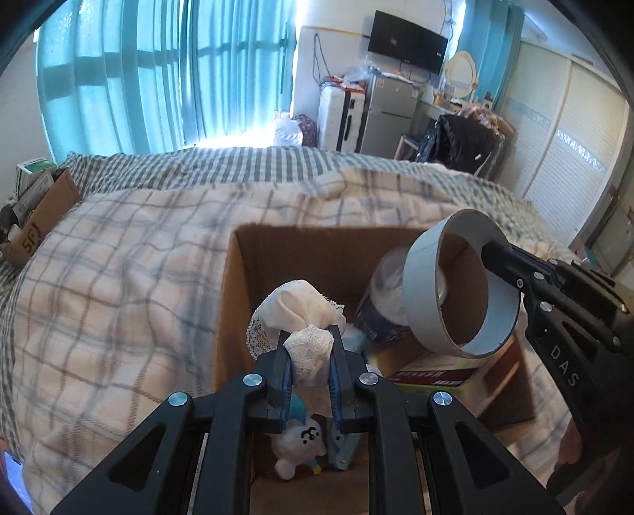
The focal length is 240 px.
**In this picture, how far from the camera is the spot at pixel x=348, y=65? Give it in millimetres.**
Around 1470 millimetres

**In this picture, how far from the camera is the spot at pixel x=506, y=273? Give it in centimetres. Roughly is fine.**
Around 11 centimetres

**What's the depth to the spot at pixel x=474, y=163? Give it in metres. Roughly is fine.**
Around 1.04 metres

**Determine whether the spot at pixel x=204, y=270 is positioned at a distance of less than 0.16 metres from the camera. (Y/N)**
N

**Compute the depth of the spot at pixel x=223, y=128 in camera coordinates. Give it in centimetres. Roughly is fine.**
Around 189 centimetres

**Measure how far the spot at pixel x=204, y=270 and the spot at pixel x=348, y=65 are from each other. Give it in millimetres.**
Around 2152 millimetres

